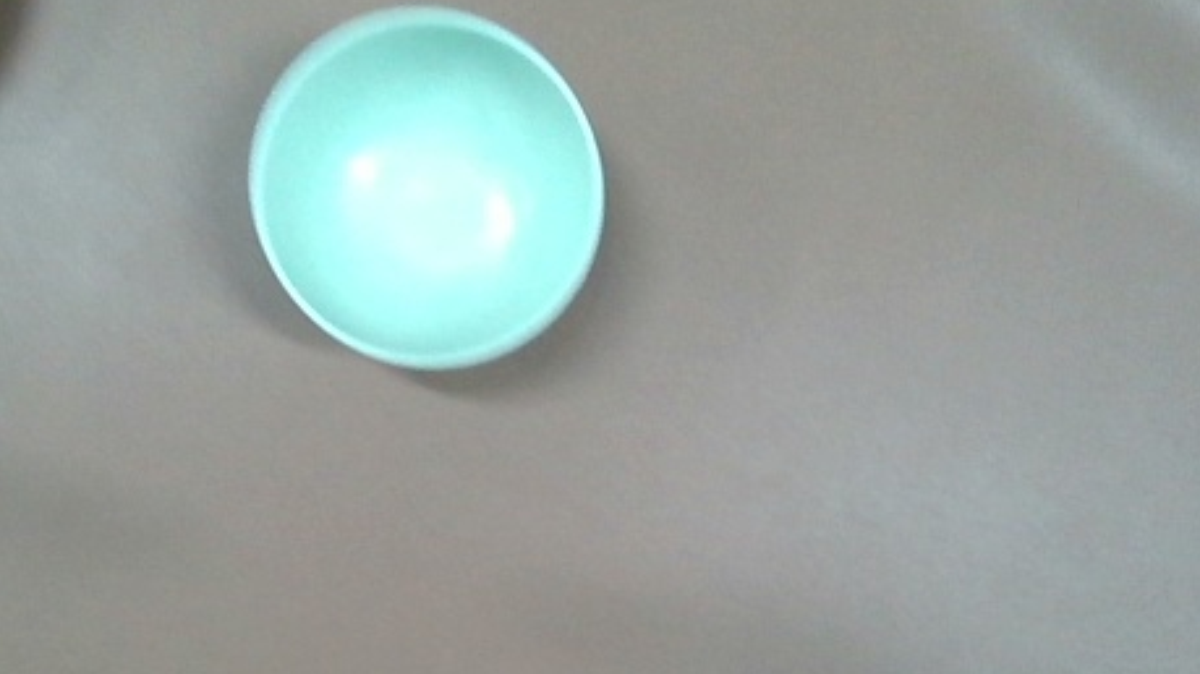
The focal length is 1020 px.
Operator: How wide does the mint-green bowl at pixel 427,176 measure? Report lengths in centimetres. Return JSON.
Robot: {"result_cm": 13.6}
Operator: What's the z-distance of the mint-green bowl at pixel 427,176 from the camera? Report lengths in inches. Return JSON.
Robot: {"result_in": 17.1}
